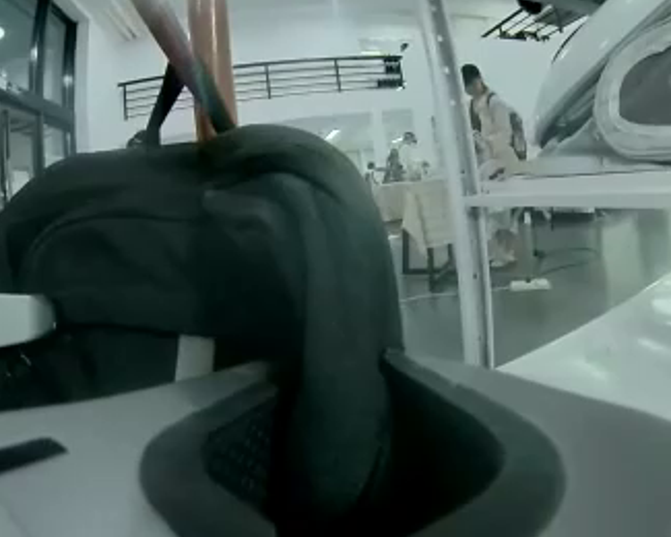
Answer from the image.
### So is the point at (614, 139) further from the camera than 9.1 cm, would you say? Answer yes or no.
yes

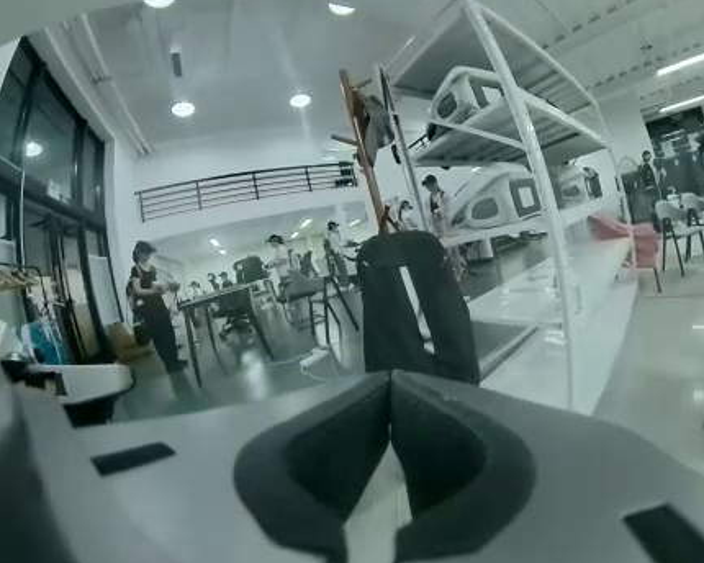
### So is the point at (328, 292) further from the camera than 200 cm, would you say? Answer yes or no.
yes

